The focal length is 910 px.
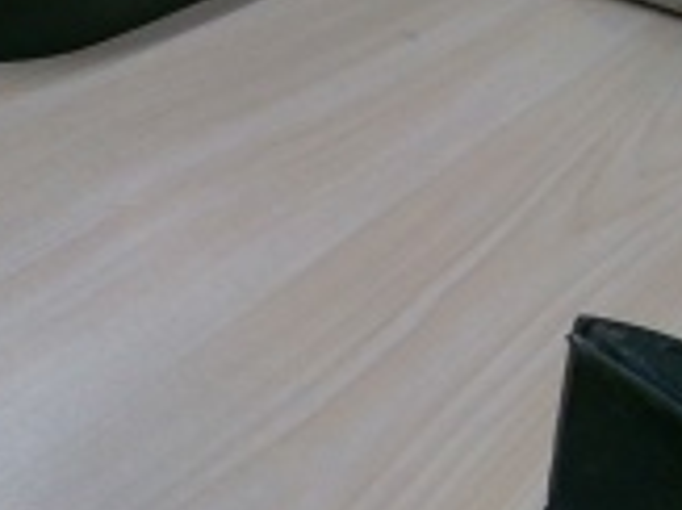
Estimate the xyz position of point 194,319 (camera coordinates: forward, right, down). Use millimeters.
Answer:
(198, -33, 14)

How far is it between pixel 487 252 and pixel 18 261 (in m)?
0.12

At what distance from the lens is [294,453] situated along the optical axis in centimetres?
18.7

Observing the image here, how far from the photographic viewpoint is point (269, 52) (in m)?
0.27

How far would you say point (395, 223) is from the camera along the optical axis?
0.24 meters

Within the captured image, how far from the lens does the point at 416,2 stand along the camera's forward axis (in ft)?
1.03

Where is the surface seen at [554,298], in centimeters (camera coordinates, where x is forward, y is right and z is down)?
(24.8, 5.3, 1.2)

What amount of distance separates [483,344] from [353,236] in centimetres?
4.1

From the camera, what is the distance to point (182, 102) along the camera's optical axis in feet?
0.79

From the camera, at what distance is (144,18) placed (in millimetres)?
253

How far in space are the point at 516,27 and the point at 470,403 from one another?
0.525 ft

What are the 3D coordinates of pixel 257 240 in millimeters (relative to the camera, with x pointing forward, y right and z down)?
(221, -21, -3)

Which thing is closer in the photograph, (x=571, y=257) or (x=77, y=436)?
(x=77, y=436)

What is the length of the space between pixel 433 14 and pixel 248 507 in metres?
0.19

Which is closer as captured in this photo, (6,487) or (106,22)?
(6,487)

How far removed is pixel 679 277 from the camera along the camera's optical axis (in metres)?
0.27

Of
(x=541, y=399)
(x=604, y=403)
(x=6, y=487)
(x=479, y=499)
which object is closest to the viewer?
(x=604, y=403)

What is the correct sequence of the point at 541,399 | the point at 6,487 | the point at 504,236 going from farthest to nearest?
the point at 504,236 > the point at 541,399 > the point at 6,487

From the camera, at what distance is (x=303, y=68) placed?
27.0 centimetres

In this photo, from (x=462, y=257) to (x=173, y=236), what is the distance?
77 mm

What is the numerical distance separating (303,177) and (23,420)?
4.07 inches

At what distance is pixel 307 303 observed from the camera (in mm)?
214

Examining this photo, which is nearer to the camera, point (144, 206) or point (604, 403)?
point (604, 403)
